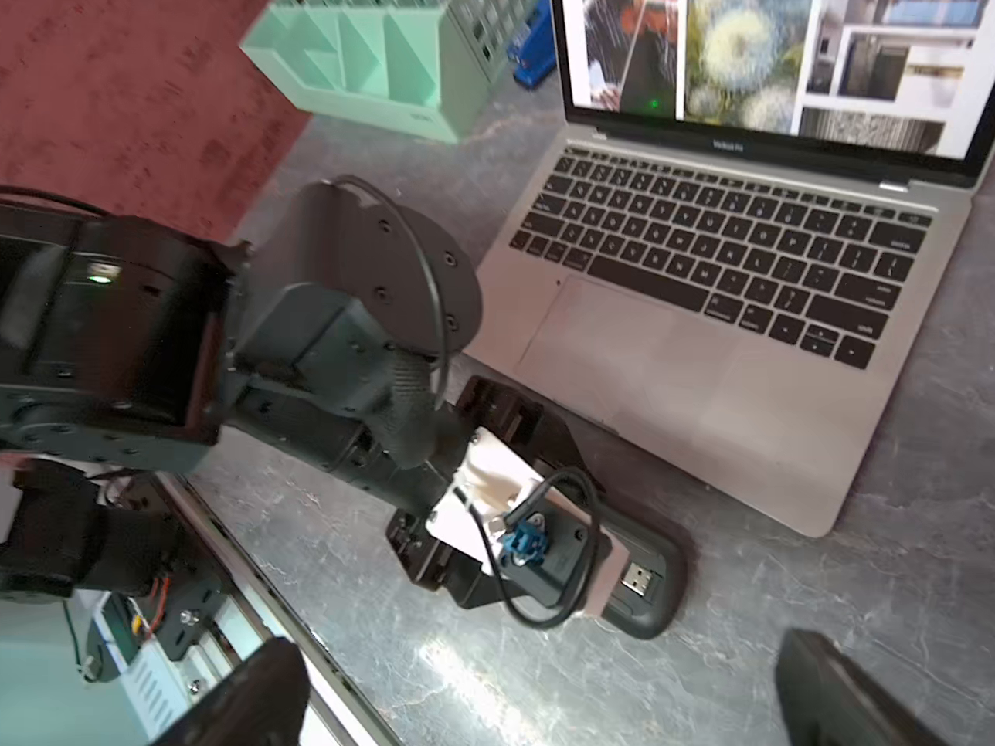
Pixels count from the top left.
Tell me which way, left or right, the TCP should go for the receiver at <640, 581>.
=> Relative to my fingers, the receiver at <640, 581> is on my right.
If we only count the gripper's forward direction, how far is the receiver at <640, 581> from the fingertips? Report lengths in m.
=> The forward distance from the fingertips along the gripper's axis to the receiver at <640, 581> is 0.146 metres.
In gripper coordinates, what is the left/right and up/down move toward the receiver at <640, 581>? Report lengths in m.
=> Aligning the claw with the receiver at <640, 581> in the gripper frame takes 0.056 metres right and 0.139 metres down.
